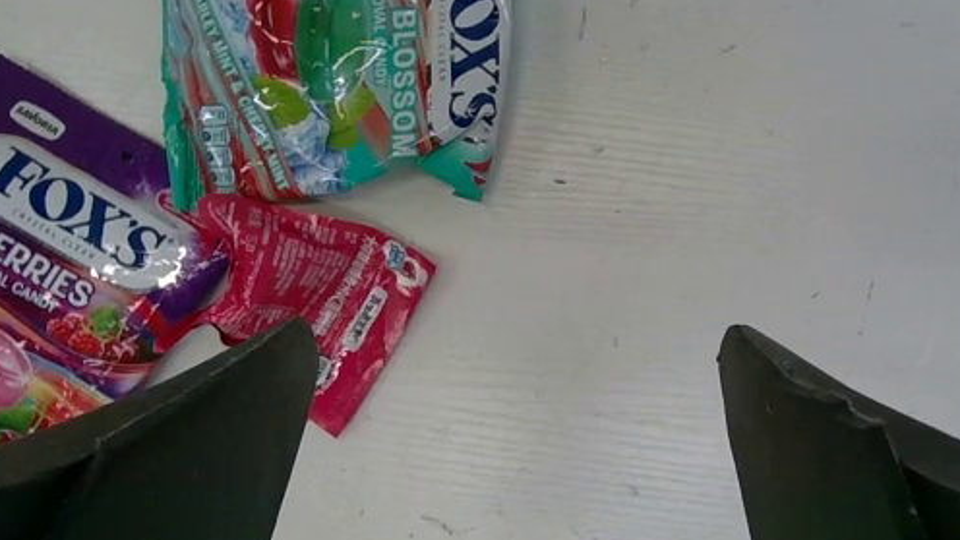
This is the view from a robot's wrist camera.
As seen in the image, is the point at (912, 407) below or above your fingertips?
Below
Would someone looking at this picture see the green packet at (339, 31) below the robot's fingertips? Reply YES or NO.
NO
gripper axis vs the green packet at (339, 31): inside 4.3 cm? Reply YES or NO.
NO
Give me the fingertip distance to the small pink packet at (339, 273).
About 19.5 cm
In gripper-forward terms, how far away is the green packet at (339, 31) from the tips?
About 18.0 cm
